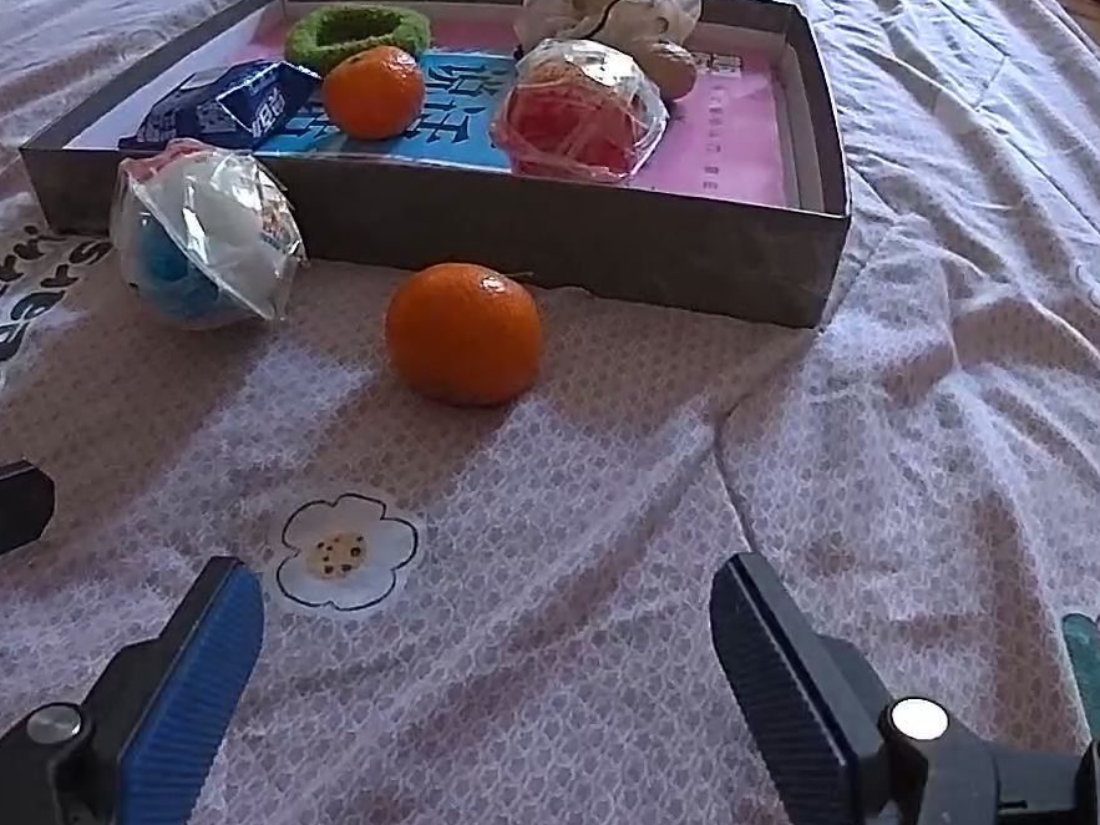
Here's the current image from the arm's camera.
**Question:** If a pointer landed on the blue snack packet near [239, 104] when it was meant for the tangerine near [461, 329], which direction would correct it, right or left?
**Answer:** right

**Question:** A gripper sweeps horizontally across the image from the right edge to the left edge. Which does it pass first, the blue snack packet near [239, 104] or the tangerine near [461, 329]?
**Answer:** the tangerine

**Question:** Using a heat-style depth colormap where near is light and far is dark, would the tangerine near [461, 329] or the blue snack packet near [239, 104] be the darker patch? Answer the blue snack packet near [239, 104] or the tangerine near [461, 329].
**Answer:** the blue snack packet

